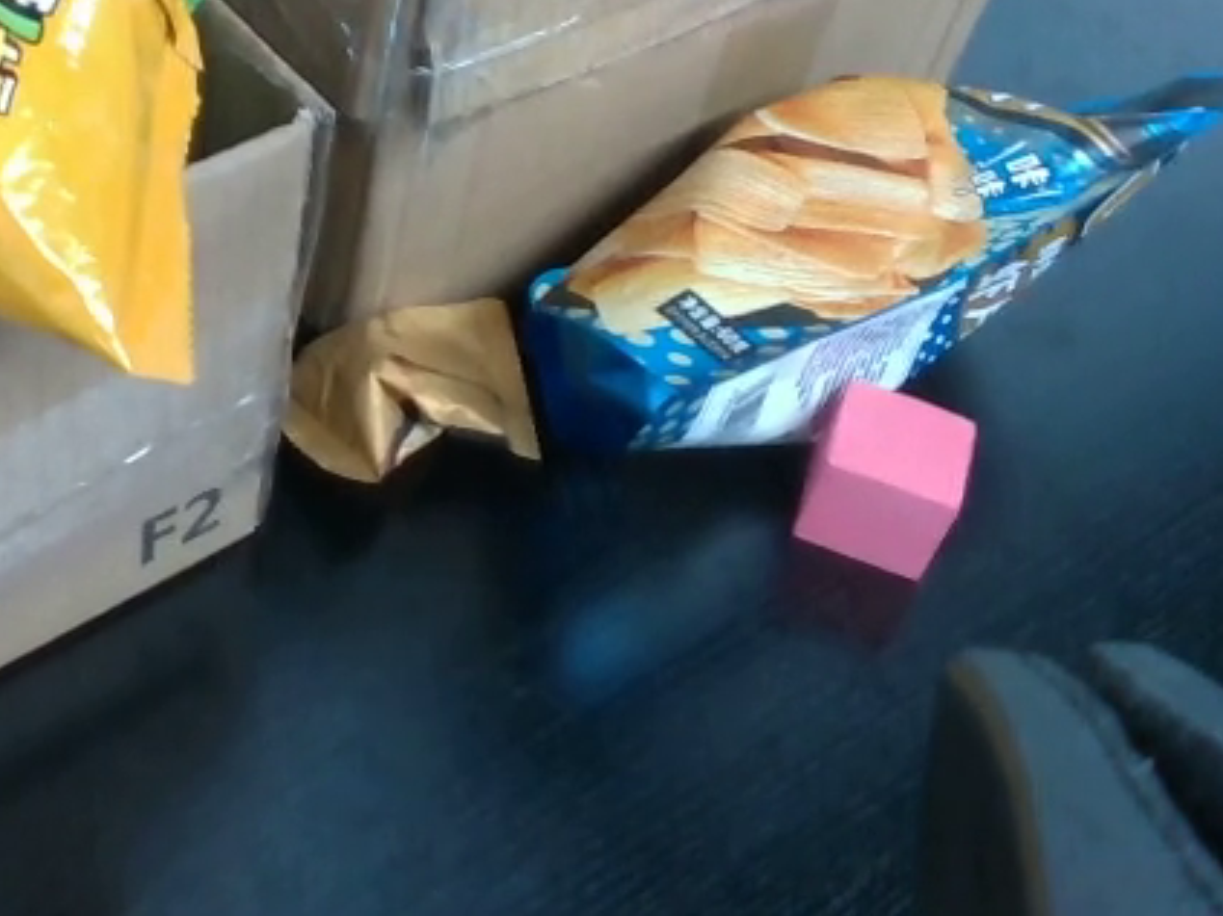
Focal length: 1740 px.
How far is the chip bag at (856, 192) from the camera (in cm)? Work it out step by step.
True span ~ 9.1 cm
Opposite edges: (790, 102), (963, 337)
Apparent span = sqrt((963 - 790)**2 + (337 - 102)**2) = 292 px
Distance = focal length * true span / apparent span = 1740 * 9.1 / 292 = 54.2 cm
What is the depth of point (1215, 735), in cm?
9.7
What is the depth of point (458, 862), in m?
0.44
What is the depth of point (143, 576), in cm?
47.9
